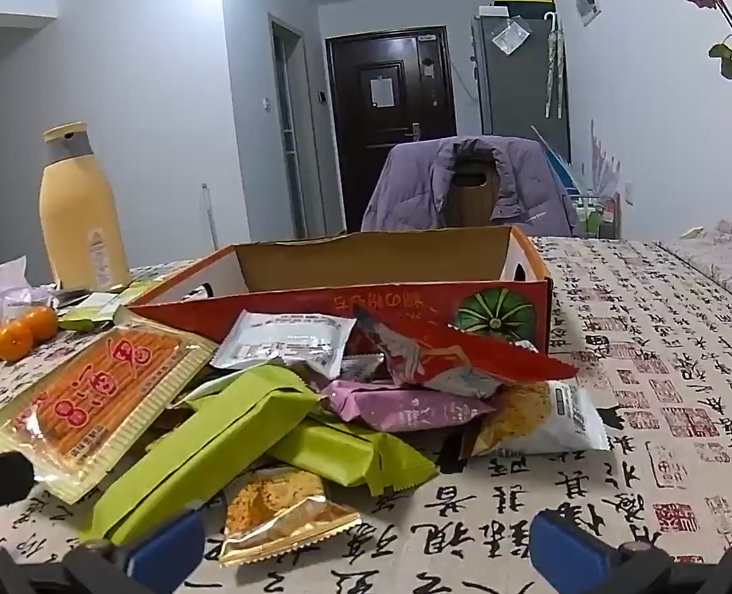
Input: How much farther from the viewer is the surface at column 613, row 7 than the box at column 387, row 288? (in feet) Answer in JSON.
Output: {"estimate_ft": 4.4}
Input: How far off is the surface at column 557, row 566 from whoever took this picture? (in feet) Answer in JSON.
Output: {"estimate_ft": 0.3}
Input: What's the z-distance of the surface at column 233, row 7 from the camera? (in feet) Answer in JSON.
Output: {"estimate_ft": 9.0}
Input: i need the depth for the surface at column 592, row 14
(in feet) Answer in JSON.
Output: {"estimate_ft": 6.5}
